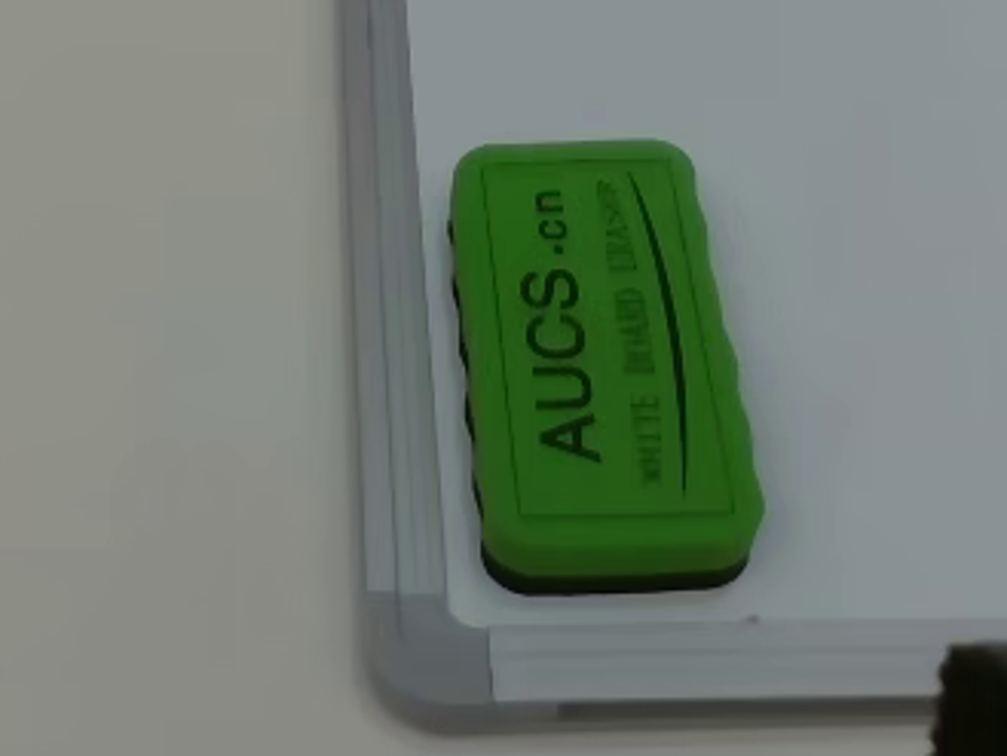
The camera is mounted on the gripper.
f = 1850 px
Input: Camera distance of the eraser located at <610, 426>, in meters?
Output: 0.403
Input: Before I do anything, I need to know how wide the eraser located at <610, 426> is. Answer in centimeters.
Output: 5.9
